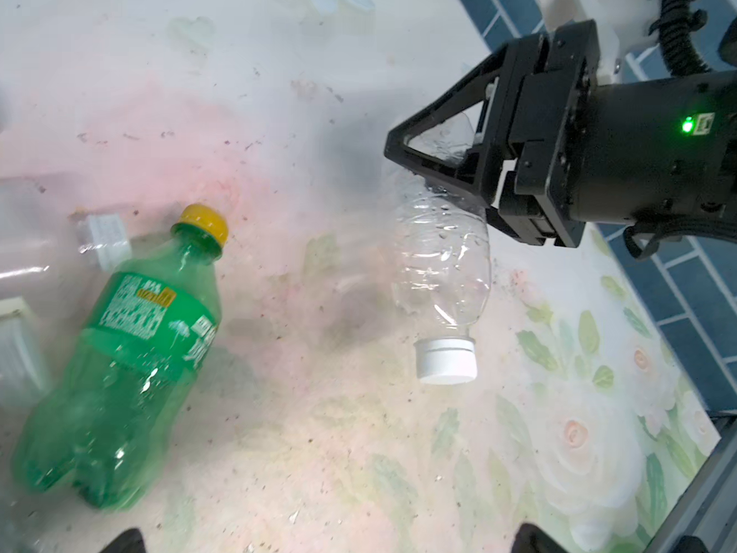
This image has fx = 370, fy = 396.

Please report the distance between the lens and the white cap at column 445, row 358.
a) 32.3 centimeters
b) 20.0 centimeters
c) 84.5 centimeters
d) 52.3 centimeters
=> b)
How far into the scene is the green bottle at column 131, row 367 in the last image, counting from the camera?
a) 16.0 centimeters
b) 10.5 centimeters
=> a)
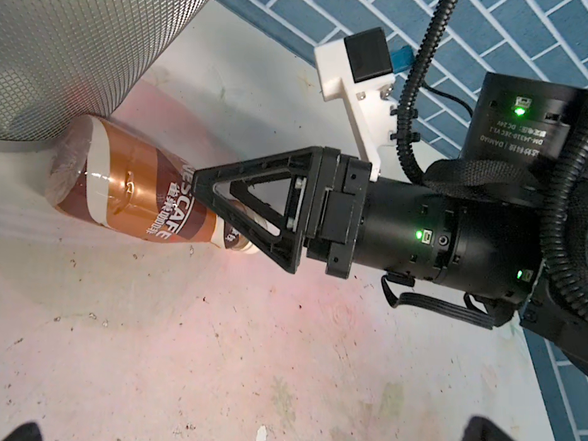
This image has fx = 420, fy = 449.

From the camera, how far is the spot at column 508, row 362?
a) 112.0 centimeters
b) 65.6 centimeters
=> b)
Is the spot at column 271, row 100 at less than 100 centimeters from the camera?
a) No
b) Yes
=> b)
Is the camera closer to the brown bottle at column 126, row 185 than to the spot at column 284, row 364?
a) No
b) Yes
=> b)
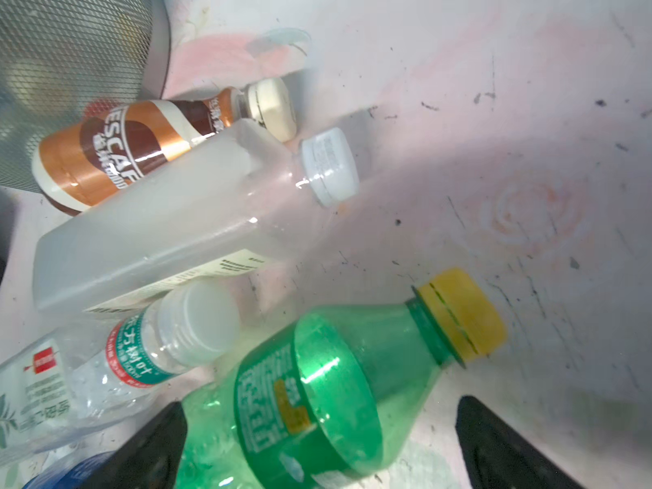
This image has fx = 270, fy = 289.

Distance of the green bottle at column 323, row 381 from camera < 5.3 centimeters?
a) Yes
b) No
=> b)
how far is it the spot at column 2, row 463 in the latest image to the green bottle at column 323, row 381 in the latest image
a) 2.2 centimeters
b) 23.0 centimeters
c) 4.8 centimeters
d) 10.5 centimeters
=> b)
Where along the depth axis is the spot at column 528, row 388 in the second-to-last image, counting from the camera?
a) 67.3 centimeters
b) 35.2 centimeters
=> a)
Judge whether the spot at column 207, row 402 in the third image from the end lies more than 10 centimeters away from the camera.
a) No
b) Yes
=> b)
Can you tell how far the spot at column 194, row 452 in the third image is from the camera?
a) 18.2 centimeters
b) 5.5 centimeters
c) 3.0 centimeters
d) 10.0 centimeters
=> d)
